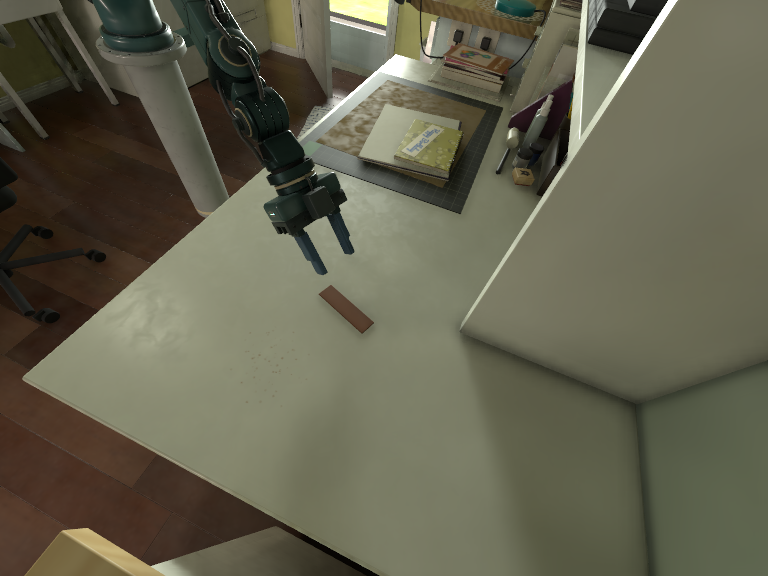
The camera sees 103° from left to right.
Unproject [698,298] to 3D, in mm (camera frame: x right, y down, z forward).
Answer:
(324, 11, 318)

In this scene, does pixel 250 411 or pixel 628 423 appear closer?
pixel 250 411

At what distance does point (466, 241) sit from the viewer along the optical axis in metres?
0.667

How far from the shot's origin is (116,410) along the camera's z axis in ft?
1.364

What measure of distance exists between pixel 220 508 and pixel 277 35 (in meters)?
3.615

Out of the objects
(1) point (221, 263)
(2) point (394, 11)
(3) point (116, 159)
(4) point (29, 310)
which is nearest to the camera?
(1) point (221, 263)

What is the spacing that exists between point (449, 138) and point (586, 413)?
0.728m

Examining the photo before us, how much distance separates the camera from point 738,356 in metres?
0.352

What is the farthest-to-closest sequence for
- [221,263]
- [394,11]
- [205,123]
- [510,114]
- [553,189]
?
1. [394,11]
2. [205,123]
3. [510,114]
4. [221,263]
5. [553,189]

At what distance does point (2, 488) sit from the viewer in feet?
3.080

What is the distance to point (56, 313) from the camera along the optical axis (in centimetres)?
123.8

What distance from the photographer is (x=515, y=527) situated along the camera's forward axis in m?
0.386

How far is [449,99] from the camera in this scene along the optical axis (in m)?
1.040

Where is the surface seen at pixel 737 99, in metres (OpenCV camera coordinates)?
(0.233, -0.124, 0.203)

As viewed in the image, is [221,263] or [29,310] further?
[29,310]

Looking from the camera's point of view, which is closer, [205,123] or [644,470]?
[644,470]

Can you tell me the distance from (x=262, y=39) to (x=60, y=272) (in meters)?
2.642

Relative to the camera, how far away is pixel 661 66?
8.09 inches

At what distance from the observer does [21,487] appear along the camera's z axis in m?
0.944

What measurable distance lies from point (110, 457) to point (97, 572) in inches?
42.10

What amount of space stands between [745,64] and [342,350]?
485mm

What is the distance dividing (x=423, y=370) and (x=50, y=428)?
1350 millimetres

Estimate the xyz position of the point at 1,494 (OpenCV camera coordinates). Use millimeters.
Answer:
(-1153, 623, 930)
